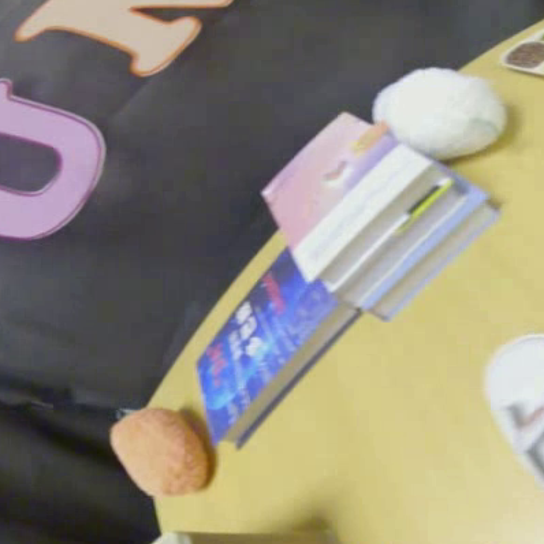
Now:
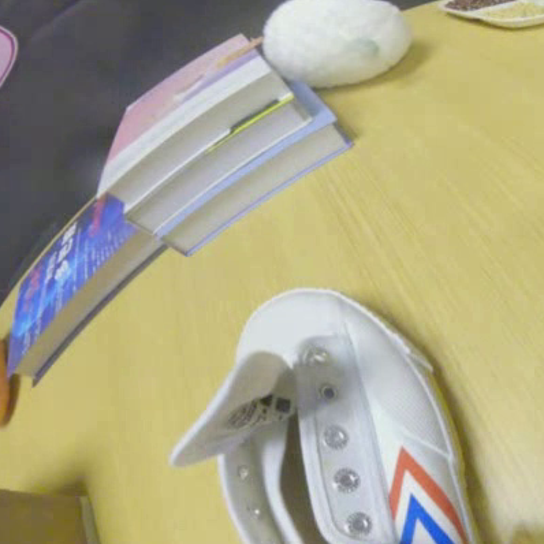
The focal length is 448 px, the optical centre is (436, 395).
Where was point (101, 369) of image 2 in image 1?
[324, 422]
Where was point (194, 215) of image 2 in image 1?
[393, 287]
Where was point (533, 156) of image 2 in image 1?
out of view
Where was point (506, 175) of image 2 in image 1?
out of view
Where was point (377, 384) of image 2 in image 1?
out of view
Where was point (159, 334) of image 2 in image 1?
[381, 385]
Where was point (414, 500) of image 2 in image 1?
out of view
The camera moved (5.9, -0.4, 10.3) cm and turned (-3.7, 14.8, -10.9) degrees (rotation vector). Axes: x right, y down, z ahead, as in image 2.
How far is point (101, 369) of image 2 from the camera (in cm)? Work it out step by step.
Match in image 1: (324, 422)
Lens distortion: too large to triangulate
Depth by eye ≈ 31.0 cm
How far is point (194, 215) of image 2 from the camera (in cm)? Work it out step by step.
Match in image 1: (393, 287)
Lens distortion: too large to triangulate
Depth by eye ≈ 27.8 cm
